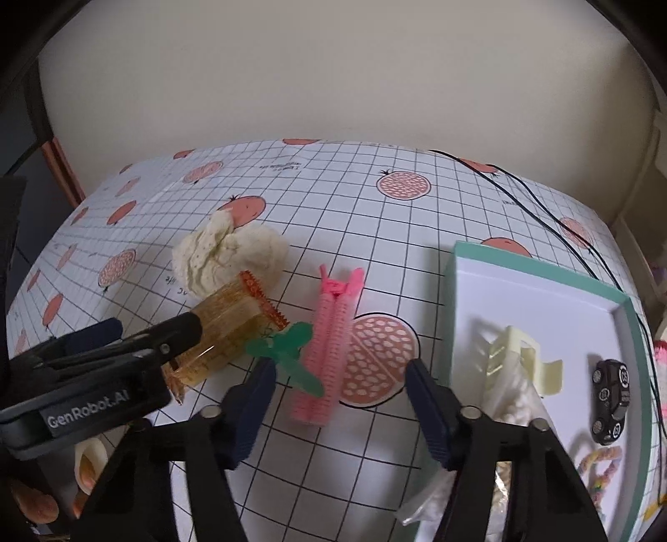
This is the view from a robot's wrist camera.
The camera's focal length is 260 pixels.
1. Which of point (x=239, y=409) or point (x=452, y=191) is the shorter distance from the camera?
point (x=239, y=409)
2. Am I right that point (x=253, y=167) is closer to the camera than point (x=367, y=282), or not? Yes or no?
no
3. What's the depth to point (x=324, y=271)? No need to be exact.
roughly 18 cm
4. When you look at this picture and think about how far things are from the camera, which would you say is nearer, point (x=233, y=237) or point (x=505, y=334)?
point (x=505, y=334)
